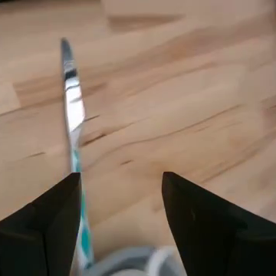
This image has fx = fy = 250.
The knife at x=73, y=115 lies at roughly 23.4 centimetres from the camera.
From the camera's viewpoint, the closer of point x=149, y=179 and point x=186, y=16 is point x=149, y=179.
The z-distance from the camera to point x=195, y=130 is 30.9 centimetres.
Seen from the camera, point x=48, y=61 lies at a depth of 22.5 centimetres.
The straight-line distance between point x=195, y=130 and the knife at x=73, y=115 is 15.0 centimetres.
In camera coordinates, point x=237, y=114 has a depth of 34.5 centimetres.
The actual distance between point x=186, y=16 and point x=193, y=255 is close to 29.9 centimetres.
